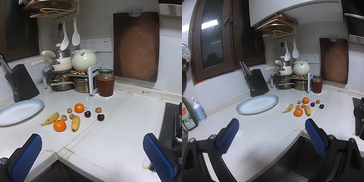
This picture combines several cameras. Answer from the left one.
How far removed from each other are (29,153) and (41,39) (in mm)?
960

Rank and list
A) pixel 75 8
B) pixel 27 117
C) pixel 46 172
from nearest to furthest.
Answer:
1. pixel 46 172
2. pixel 27 117
3. pixel 75 8

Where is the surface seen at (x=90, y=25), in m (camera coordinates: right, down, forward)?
(-0.002, -0.446, 0.765)

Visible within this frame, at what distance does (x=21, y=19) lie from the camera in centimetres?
71.4

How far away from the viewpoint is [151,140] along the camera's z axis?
0.294ft

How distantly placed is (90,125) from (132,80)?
42.2 cm

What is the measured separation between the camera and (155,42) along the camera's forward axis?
55.3cm

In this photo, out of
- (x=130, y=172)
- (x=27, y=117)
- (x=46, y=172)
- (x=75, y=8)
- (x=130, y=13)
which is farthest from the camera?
(x=75, y=8)

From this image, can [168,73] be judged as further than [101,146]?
Yes

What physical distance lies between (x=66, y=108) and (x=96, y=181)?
15.38 inches

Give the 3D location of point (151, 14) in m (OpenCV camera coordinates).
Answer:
(0.316, -0.409, 0.507)

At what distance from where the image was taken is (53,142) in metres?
0.381

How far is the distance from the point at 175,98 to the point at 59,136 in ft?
2.068

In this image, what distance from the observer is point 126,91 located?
0.772m

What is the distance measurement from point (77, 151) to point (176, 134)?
0.337 m

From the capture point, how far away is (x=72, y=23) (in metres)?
0.733

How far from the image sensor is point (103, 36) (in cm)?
74.1

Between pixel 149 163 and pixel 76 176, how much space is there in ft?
0.903

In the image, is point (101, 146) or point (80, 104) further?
point (80, 104)

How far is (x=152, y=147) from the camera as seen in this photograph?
0.280 feet

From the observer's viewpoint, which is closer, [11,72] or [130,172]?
[130,172]

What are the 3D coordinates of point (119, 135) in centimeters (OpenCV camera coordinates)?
(9.8, 15.3, 40.3)

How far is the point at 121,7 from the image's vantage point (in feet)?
1.974
